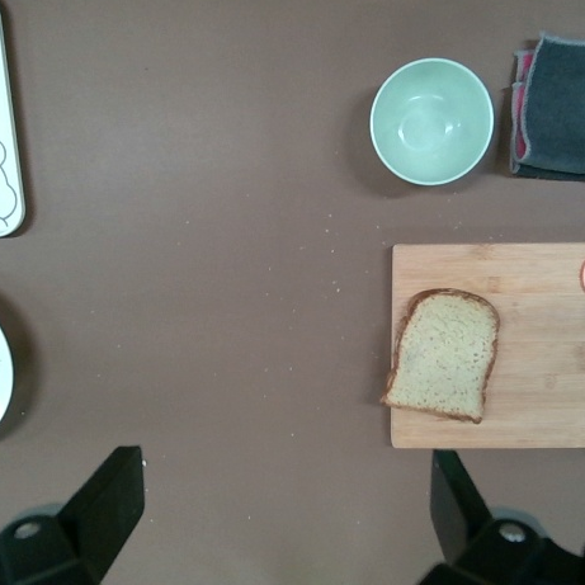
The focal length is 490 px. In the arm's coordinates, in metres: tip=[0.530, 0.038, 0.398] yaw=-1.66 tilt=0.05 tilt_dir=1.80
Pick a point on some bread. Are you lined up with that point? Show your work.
Bread: at (446, 343)
Where the gripper would land: (328, 288)
Error right in the image ≈ 0.129 m
Error up in the image ≈ -0.057 m
Image right, in the arm's axes = (cos(yaw), sin(yaw)) = (cos(-1.66), sin(-1.66)) = (-0.089, -0.996)
Image up, in the arm's axes = (-sin(yaw), cos(yaw)) = (0.996, -0.089)
Move = error right × image right + error up × image up = 0.129 × (-0.089, -0.996) + (-0.057) × (0.996, -0.089) = (-0.068, -0.123) m
Goal = tip + move = (0.530, 0.038) + (-0.068, -0.123) = (0.462, -0.085) m
Length of the move = √((-0.068)² + (-0.123)²) = 0.141 m
Lined up (within 0.02 m)? 0.141 ≥ 0.02, so no
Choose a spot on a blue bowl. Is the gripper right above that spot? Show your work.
Blue bowl: at (432, 108)
Where the gripper would land: (328, 288)
Error right in the image ≈ 0.111 m
Error up in the image ≈ 0.192 m
Image right, in the arm's axes = (cos(yaw), sin(yaw)) = (cos(-1.66), sin(-1.66)) = (-0.089, -0.996)
Image up, in the arm's axes = (-sin(yaw), cos(yaw)) = (0.996, -0.089)
Move = error right × image right + error up × image up = 0.111 × (-0.089, -0.996) + 0.192 × (0.996, -0.089) = (0.181, -0.128) m
Goal = tip + move = (0.530, 0.038) + (0.181, -0.128) = (0.711, -0.090) m
Length of the move = √(0.181² + (-0.128)²) = 0.222 m
Lined up (within 0.02 m)? 0.222 ≥ 0.02, so no
